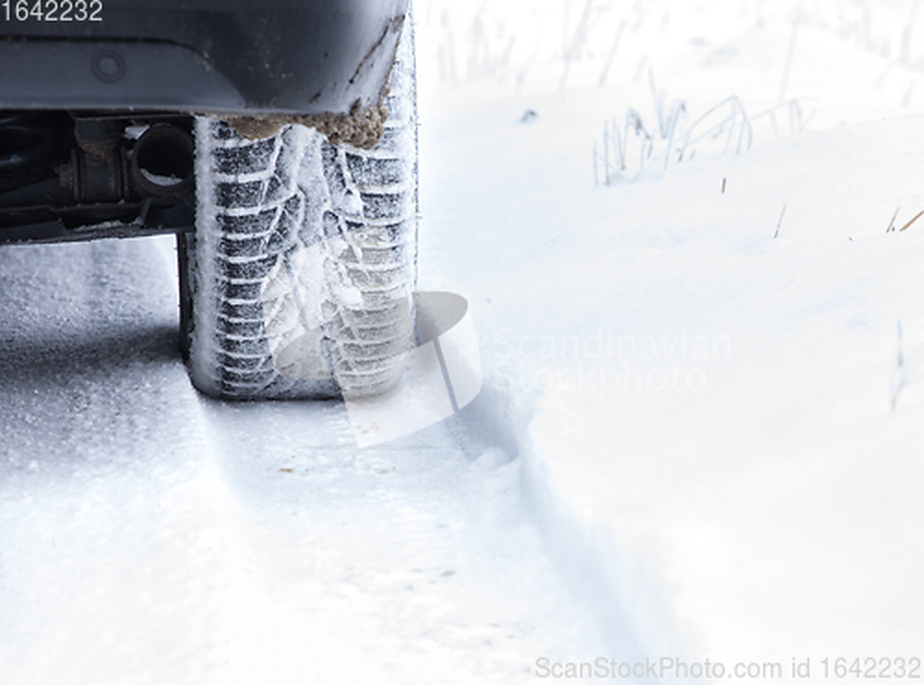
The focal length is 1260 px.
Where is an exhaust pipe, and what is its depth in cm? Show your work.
Pixel: (163, 163)
Endpoints: (159, 196), (169, 124)
Apparent size = √((169 - 159)² + (196 - 124)²) = 73 px
Physical size ≈ 7.0 cm
Depth = focal length · physical size / apparent size = 1260 · 7.0 / 73 = 120.8 cm
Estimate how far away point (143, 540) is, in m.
1.03
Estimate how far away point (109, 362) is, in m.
1.32
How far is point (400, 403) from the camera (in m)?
1.35
